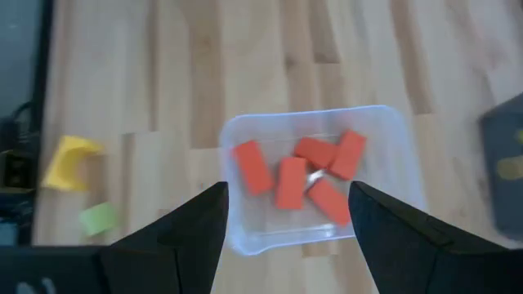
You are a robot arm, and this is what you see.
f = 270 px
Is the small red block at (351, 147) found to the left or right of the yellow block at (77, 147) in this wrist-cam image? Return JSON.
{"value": "right"}
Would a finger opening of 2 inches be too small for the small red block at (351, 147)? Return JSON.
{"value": false}
